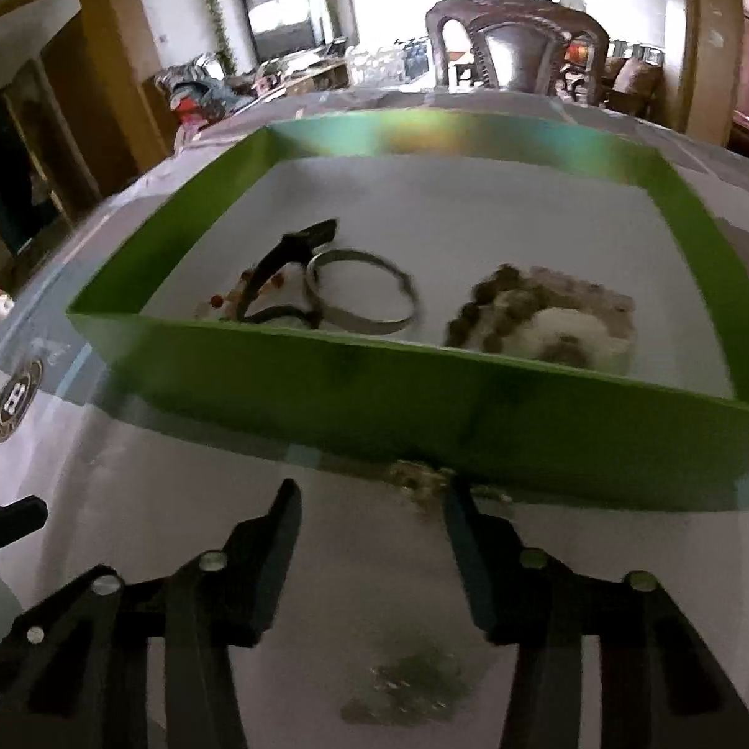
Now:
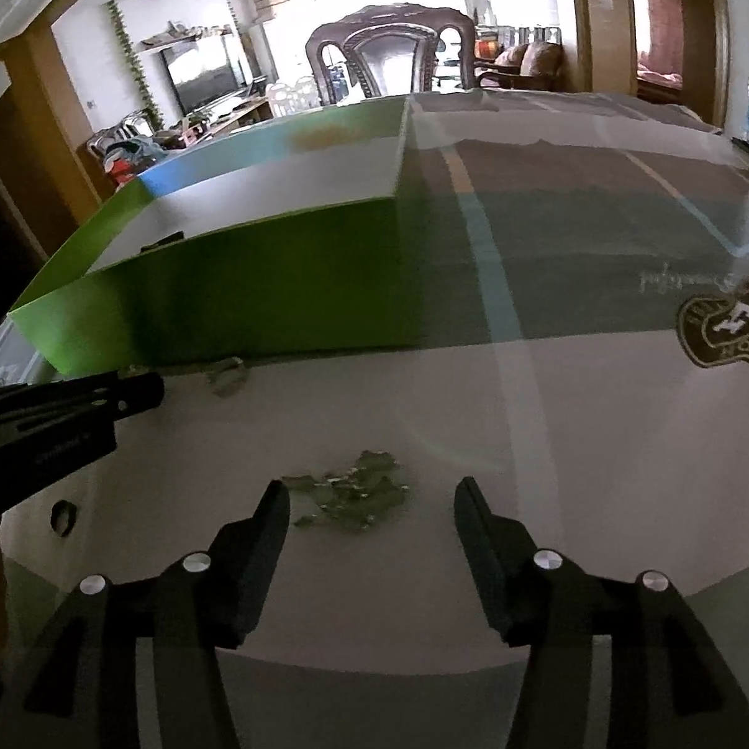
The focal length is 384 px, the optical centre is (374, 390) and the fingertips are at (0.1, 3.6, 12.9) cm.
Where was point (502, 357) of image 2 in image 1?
[743, 526]
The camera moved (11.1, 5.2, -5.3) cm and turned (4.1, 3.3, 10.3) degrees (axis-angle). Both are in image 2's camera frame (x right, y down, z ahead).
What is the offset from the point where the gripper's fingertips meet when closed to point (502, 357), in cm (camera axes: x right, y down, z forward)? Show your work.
In image 1: (743, 526)
Lens distortion: too large to triangulate
Depth by eye ≈ 15.7 cm
Right of the camera ≈ 5.5 cm
Down from the camera ≈ -1.4 cm
Offset = (right, down, depth) - fingertips = (5.5, -1.4, 15.7) - (0.1, 3.6, 12.9) = (5.4, -5.0, 2.8) cm
Between the fingers? no
